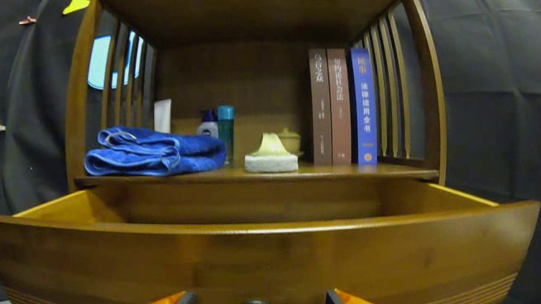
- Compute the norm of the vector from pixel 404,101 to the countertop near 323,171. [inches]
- 8.8 inches
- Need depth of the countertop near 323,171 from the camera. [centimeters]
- 35.8 centimeters
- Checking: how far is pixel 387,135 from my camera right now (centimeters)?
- 50.8 centimeters
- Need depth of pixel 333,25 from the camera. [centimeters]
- 56.2 centimeters
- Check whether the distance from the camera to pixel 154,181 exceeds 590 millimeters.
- no
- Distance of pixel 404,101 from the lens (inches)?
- 16.9 inches
